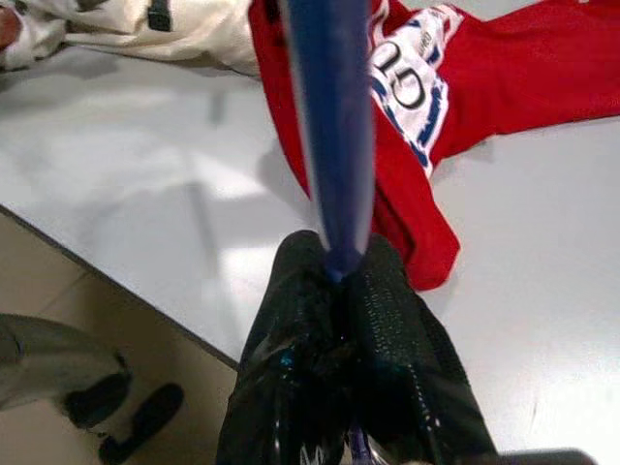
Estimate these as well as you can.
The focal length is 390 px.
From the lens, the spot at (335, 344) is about 6.3 centimetres away.
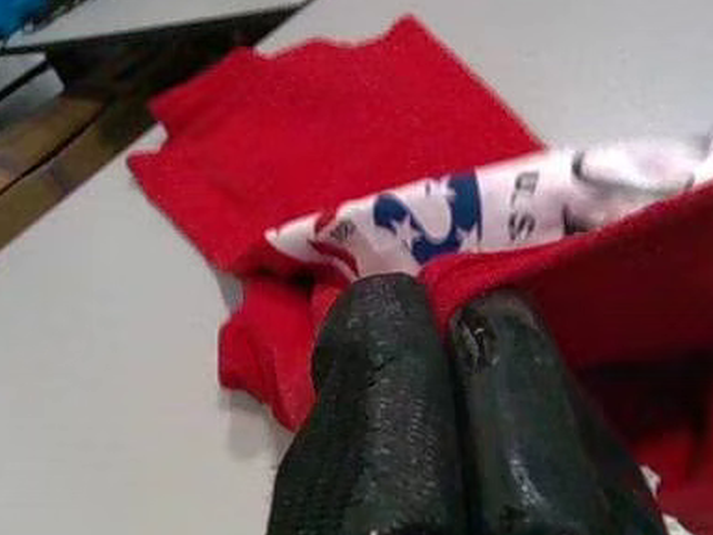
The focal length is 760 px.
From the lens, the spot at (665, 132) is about 34.6 centimetres away.
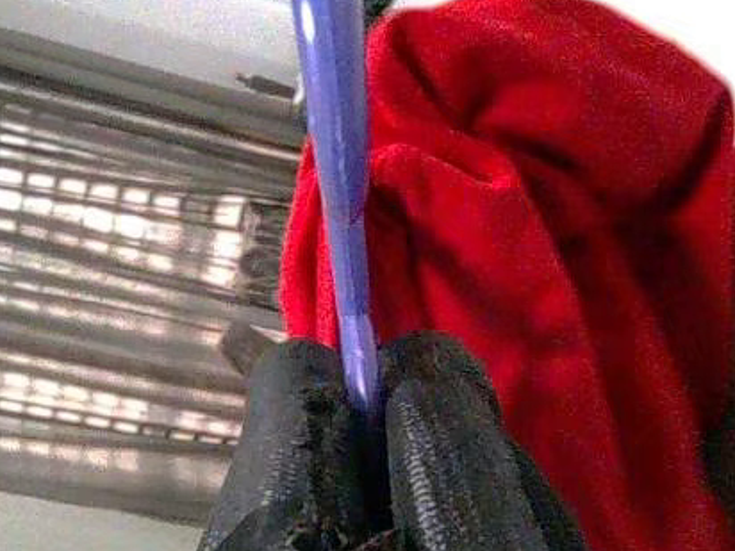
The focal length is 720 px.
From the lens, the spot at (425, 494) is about 6.4 centimetres away.
